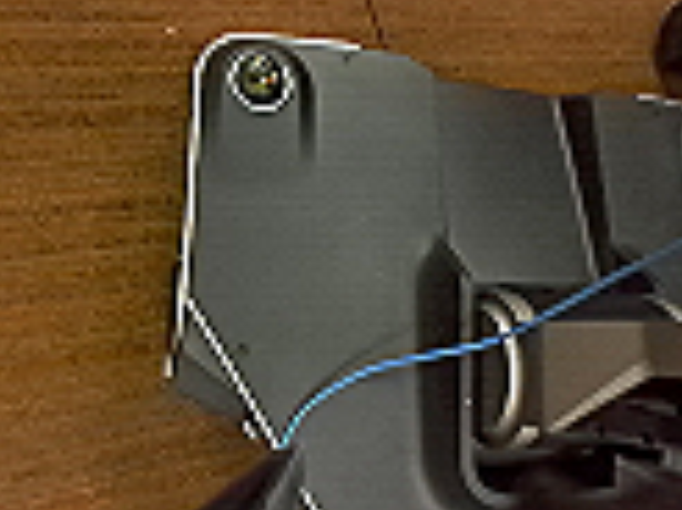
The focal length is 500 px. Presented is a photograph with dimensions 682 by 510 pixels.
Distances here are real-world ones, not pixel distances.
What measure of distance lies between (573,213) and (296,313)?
0.332 metres

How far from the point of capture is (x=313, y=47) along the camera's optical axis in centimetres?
47.4

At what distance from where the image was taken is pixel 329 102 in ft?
1.531

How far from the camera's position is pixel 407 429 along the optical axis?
1.337 ft

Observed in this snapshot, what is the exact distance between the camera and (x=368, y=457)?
0.399m

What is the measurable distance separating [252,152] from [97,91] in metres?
0.192

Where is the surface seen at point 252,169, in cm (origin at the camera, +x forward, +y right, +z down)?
(43.8, -7.5, -7.4)

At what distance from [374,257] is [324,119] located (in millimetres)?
136

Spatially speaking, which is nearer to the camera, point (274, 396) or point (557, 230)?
point (274, 396)

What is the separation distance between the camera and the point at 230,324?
0.407m

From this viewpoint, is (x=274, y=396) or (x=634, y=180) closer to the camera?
(x=274, y=396)

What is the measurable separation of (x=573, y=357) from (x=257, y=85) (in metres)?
0.335

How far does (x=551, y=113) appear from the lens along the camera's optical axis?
1.903ft

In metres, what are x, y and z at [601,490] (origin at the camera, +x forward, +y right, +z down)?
(0.412, 0.221, 0.201)

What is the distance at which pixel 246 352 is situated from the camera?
0.403 m

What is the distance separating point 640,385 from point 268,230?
29.9 cm

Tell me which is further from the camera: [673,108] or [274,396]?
[673,108]

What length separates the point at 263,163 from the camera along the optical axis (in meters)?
0.440

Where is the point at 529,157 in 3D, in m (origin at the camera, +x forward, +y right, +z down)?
(0.552, 0.212, -0.109)

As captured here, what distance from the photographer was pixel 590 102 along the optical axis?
0.549 meters

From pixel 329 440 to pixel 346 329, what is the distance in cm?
8.8
